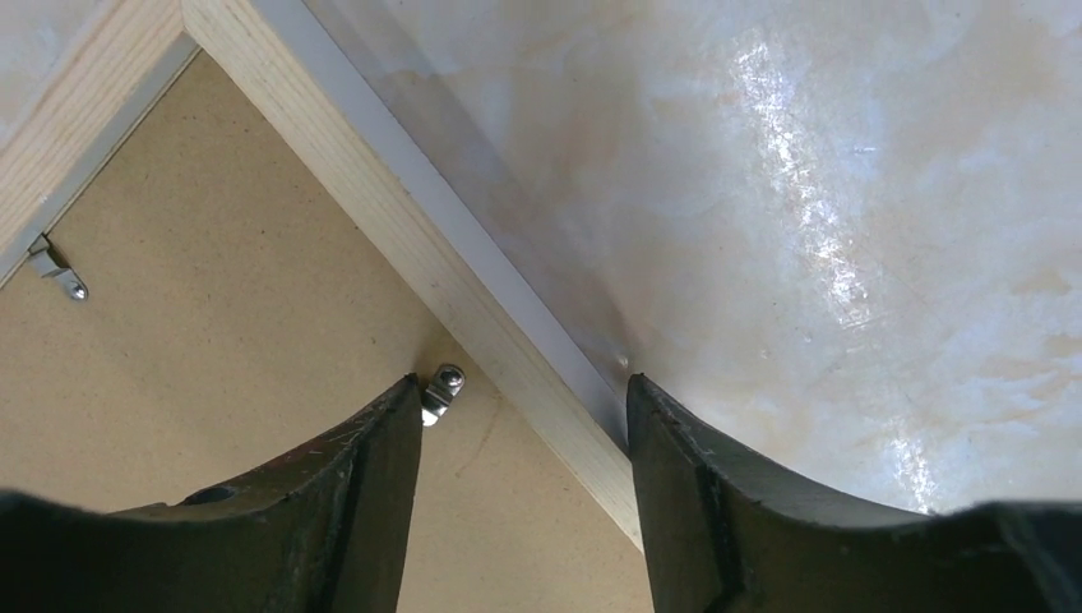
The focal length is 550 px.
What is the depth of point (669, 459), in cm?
10.1
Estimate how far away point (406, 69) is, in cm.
12.6
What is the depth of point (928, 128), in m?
0.12
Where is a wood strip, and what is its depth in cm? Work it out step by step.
Location: (133, 37)
Edge pixels: (43, 95), (99, 134)
Span in the image = √((99 − 43)² + (134 − 95)²) = 68 px
True span ≈ 1.6 cm
Depth = focal length × true span / span in the image = 550 × 1.6 / 68 = 12.9 cm
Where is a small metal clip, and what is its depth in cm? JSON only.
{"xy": [46, 261], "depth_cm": 15.8}
